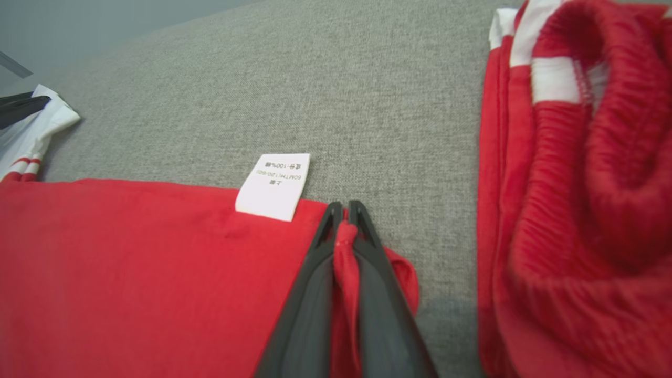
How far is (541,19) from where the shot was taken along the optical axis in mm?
91

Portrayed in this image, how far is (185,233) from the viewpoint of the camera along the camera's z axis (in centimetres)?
10.9

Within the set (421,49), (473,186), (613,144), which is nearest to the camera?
(613,144)

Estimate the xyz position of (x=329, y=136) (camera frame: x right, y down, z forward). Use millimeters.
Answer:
(-3, -22, 116)

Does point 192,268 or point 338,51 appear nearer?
point 192,268

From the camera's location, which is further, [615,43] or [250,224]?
[250,224]

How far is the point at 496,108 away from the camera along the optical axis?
0.319ft

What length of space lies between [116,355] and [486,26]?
0.698 feet

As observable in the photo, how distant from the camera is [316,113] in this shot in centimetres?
12.4

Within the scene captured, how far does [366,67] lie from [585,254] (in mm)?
113

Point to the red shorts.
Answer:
(588, 210)

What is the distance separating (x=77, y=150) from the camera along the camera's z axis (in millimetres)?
170

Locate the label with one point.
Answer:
(272, 187)

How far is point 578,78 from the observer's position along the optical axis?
0.084m

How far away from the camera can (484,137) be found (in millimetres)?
94

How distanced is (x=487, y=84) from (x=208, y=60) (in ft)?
0.562

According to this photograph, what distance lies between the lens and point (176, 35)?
21.5 cm

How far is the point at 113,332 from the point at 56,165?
148 mm

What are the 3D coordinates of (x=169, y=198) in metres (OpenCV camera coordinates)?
(-0.078, 0.005, 0.120)
